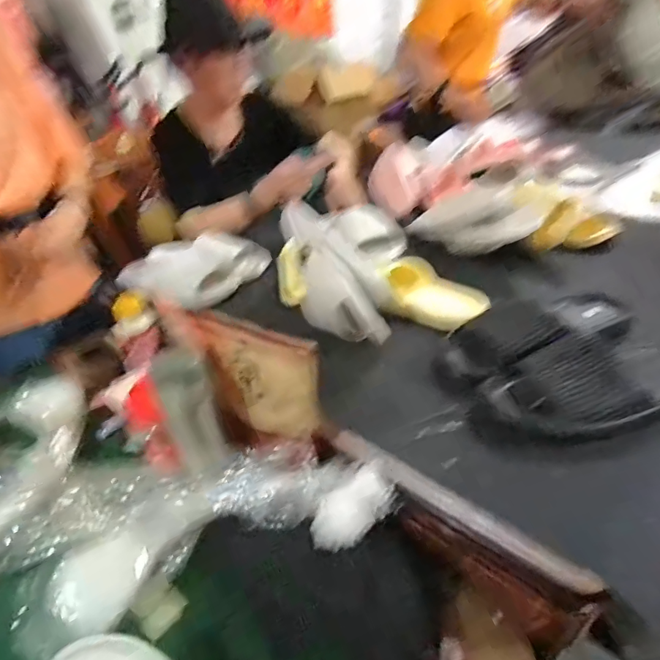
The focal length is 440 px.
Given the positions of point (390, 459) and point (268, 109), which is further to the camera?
point (268, 109)

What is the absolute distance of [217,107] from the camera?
1137 mm

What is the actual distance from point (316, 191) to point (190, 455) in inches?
28.81

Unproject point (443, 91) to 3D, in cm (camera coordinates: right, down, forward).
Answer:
(37.4, -78.1, 161.9)

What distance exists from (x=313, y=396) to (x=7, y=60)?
87.4 centimetres

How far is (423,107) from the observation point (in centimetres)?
159.4

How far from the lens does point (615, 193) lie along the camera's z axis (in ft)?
3.336

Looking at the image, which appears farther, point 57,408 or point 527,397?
point 57,408

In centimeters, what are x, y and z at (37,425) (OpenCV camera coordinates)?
(-45.7, 15.2, 65.3)

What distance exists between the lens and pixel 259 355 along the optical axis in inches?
18.39

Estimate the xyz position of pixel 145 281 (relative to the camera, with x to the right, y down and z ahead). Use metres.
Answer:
(-0.333, -0.080, 0.793)

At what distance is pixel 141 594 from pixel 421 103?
1.640m

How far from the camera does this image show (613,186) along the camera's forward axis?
1.015 m

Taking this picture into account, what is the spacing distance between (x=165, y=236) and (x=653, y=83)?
5.497 feet

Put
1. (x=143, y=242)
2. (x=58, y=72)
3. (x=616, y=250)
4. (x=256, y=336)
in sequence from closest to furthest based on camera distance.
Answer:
(x=256, y=336) → (x=616, y=250) → (x=143, y=242) → (x=58, y=72)

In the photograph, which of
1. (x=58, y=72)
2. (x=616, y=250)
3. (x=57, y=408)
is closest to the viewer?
(x=57, y=408)

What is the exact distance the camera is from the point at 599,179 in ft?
3.352

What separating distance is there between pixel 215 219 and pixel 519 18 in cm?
161.7

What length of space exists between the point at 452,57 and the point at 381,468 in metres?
1.717

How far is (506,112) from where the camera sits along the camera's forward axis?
1.996 metres

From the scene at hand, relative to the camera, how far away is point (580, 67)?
5.725 ft

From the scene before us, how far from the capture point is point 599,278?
2.702 ft

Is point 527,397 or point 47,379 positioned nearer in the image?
point 527,397
